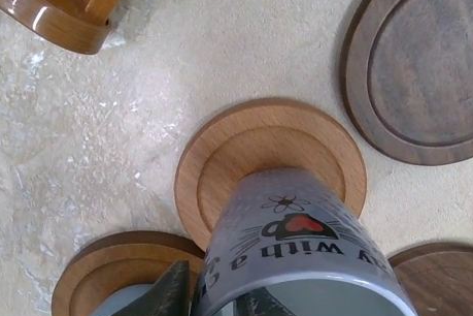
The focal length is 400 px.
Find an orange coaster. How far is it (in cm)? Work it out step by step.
Location: (271, 133)
Edges: (175, 185), (358, 147)
Size in pixels = sqrt((358 - 175)^2 + (185 - 147)^2) = 187 px
Real size ≈ 8.5 cm
Distance from the camera = focal length * real size / size in pixels = 400 * 8.5 / 187 = 18.2 cm
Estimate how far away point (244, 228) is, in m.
0.128
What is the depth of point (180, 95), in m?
0.174
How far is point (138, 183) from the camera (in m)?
0.194
